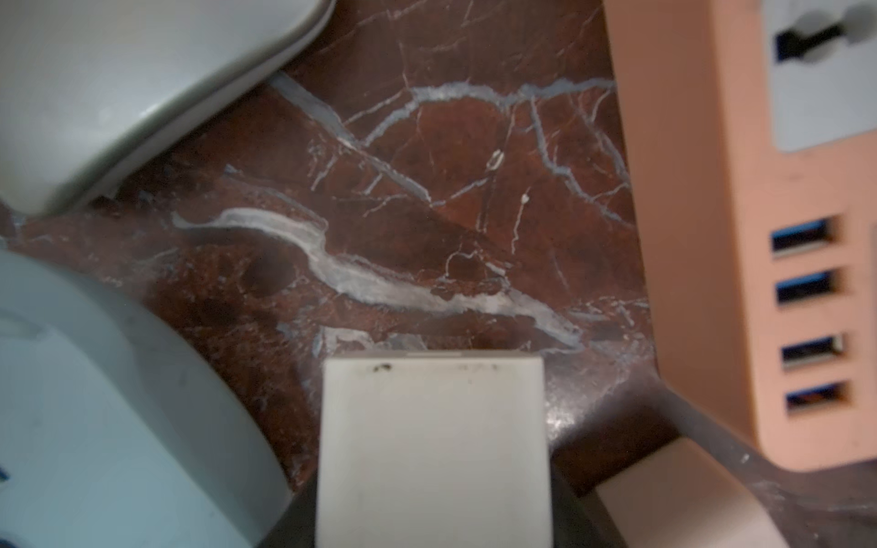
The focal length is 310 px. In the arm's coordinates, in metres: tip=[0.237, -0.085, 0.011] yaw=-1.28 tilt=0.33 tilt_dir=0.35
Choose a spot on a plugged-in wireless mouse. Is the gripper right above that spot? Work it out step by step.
Plugged-in wireless mouse: pixel (117, 73)
Where the gripper would land: (436, 436)
Offset right in the image ≈ -0.067 m
Offset up in the image ≈ 0.093 m
Image right, in the arm's axes = (cos(yaw), sin(yaw)) = (cos(-1.28), sin(-1.28)) = (0.287, -0.958)
Image up, in the arm's axes = (-sin(yaw), cos(yaw)) = (0.958, 0.287)
Move = offset right * image right + offset up * image up = -0.067 * (0.287, -0.958) + 0.093 * (0.958, 0.287) = (0.070, 0.091) m
Target = tip + move = (0.237, -0.085) + (0.070, 0.091) = (0.307, 0.006) m
Distance to move = sqrt(0.070^2 + 0.091^2) = 0.115 m
Lined up (within 0.02 m)? 0.115 >= 0.02, so no
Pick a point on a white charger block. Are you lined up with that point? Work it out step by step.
White charger block: pixel (434, 446)
Where the gripper would land: (436, 436)
Offset right in the image ≈ 0.000 m
Offset up in the image ≈ 0.025 m (as if seen from straight overhead; perspective puts the point's pixel below the landing spot)
Image right, in the arm's axes = (cos(yaw), sin(yaw)) = (cos(-1.28), sin(-1.28)) = (0.287, -0.958)
Image up, in the arm's axes = (-sin(yaw), cos(yaw)) = (0.958, 0.287)
Move = offset right * image right + offset up * image up = 0.000 * (0.287, -0.958) + 0.025 * (0.958, 0.287) = (0.024, 0.007) m
Target = tip + move = (0.237, -0.085) + (0.024, 0.007) = (0.261, -0.078) m
Distance to move = sqrt(0.024^2 + 0.007^2) = 0.025 m
Lined up (within 0.02 m)? 0.025 >= 0.02, so no
